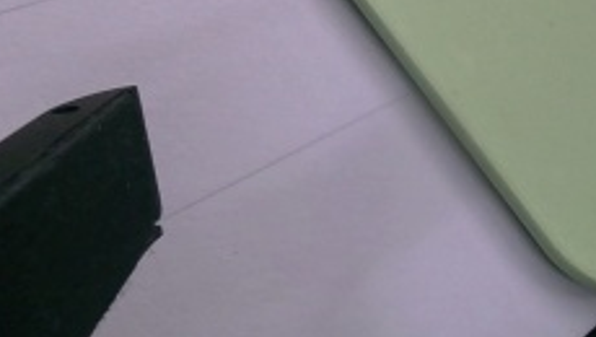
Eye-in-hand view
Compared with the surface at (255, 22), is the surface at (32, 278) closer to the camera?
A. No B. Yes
B.
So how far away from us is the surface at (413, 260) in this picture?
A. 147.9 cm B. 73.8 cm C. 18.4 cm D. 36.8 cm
C.
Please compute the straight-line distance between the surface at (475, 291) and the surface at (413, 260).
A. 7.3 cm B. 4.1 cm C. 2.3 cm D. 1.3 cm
C.
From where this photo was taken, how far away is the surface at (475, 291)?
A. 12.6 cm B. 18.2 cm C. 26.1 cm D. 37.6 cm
B.
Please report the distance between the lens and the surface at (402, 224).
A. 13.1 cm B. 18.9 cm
B.
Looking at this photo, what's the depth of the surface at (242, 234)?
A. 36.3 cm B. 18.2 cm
B.
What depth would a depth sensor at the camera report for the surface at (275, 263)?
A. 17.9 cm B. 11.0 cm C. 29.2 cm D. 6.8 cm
A.
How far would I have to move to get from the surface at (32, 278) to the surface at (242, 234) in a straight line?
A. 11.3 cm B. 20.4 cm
A.
